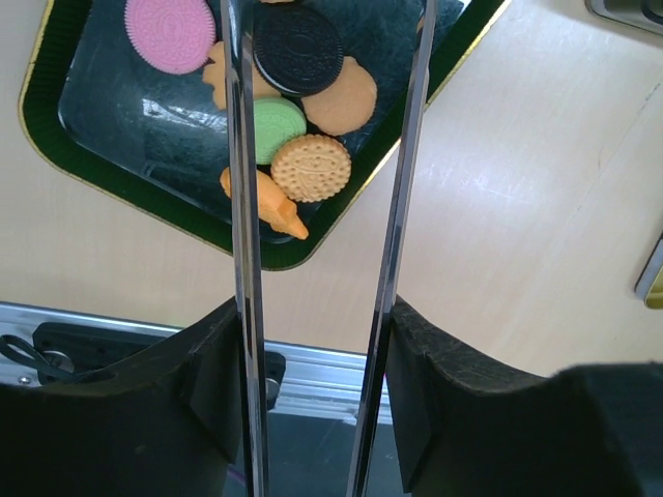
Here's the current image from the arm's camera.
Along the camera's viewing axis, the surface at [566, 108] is 25.8 centimeters out.
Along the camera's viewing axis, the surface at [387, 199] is 28.2 centimeters out.
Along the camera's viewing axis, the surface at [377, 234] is 29.7 centimeters out.
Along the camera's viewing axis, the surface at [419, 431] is 7.7 centimeters out.
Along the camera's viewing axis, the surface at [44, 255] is 28.3 centimeters out.
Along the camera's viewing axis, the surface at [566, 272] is 33.2 centimeters out.
